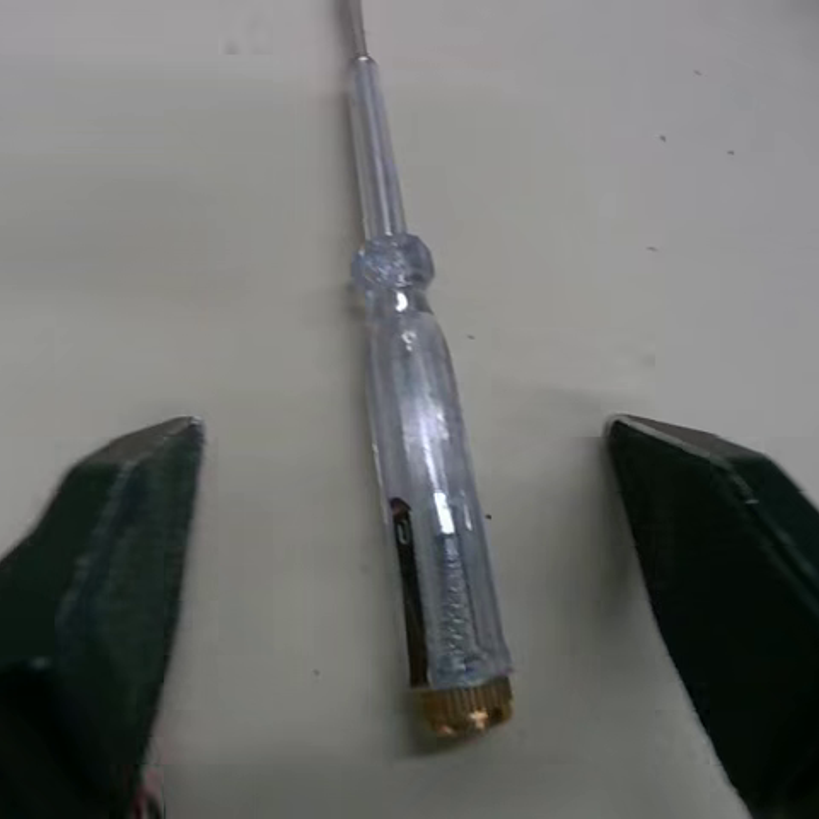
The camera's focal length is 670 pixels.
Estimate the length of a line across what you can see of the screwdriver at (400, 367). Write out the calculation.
Actual size ≈ 1.3 cm
Edge pixels: (368, 373), (449, 360)
Apparent size = √((449 − 368)² + (373 − 360)²) = 82 px
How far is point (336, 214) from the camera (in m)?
0.12
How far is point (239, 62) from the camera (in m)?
0.14
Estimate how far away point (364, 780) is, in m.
0.09
